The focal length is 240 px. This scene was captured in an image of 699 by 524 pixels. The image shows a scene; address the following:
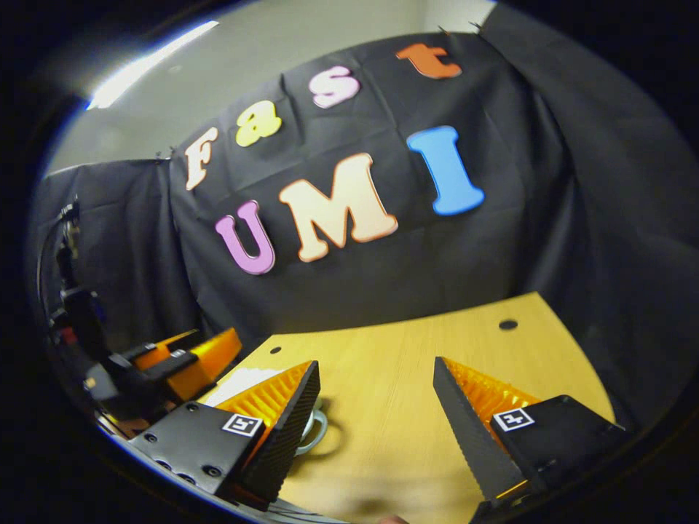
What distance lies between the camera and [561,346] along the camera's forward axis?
31.9 centimetres

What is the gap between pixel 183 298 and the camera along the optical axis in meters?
0.978

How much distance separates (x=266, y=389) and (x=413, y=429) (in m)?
0.380

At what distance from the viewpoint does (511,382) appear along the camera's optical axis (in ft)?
1.046

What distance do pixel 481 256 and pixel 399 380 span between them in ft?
1.623

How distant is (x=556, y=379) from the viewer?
0.252 m

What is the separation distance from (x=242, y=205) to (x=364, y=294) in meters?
0.650

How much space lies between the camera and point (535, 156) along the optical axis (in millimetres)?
498

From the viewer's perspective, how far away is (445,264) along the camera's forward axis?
28.08 inches

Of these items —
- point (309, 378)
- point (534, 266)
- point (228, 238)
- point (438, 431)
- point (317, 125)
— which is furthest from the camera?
point (228, 238)

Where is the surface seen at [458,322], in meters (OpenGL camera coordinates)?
(0.325, -0.208, -0.630)

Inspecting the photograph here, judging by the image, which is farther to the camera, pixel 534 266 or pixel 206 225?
pixel 206 225

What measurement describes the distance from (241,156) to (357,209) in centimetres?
61.5

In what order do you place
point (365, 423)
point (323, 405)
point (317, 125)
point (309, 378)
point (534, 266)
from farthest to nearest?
point (317, 125) → point (534, 266) → point (323, 405) → point (365, 423) → point (309, 378)

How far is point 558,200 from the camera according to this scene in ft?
1.686

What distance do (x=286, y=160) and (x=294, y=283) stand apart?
1.780ft

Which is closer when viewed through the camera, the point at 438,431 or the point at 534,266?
the point at 438,431

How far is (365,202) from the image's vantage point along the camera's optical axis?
743 mm

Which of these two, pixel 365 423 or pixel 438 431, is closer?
pixel 438 431

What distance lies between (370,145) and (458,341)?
0.736 m

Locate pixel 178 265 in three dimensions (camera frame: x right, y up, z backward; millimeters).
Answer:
(-927, -10, -1010)

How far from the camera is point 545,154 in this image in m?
0.480

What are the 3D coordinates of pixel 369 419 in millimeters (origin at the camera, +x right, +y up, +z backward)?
(31, -371, -383)
